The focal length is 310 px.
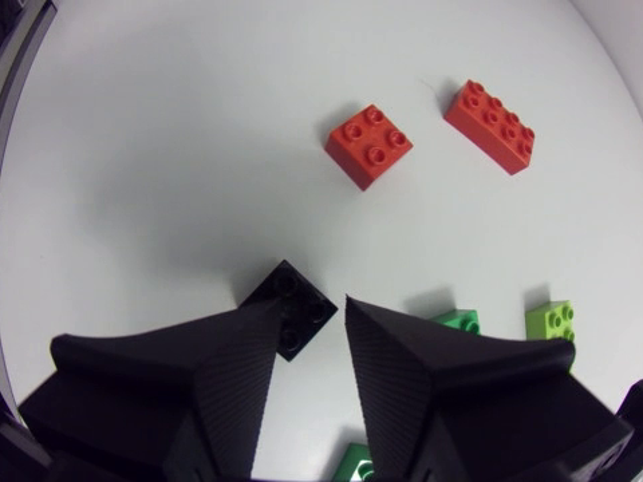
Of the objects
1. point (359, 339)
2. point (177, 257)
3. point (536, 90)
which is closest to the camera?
point (359, 339)

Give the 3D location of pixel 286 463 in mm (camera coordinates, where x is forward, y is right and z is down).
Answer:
(127, -18, 116)

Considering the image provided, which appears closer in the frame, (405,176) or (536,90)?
(405,176)

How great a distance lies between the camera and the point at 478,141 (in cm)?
17.2

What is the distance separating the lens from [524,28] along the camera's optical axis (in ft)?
0.755

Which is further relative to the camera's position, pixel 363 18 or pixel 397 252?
pixel 363 18

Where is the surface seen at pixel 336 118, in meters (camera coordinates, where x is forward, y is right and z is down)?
(0.163, 0.009, -0.069)

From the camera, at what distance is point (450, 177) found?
6.63 inches

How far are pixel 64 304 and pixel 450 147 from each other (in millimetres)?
245

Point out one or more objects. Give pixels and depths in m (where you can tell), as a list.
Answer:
- dark green brick [457,322]
- longer red brick [490,125]: 0.158 m
- small black duplo brick [292,305]: 0.125 m
- light green brick [551,319]: 0.143 m
- red square brick [370,145]: 0.141 m

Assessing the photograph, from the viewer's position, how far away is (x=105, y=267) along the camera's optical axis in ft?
0.421

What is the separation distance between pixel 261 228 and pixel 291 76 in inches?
3.70

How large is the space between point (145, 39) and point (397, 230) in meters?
0.212

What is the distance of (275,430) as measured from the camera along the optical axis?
0.425 ft

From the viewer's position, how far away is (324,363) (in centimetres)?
13.9

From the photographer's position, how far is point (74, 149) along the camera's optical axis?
0.438ft

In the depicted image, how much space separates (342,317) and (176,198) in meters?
0.102

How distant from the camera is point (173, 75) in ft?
0.497
